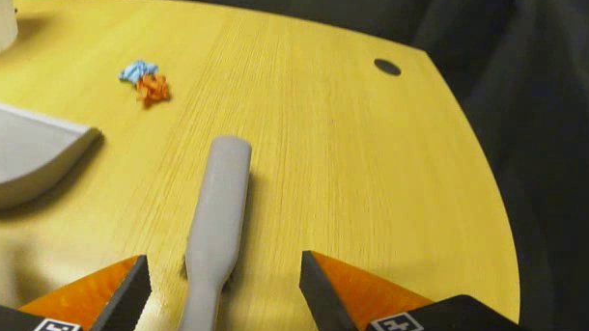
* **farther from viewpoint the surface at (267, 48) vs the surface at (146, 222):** The surface at (267, 48).
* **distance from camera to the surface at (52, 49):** 330 mm.
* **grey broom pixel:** (211, 235)
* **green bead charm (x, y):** Not in view.
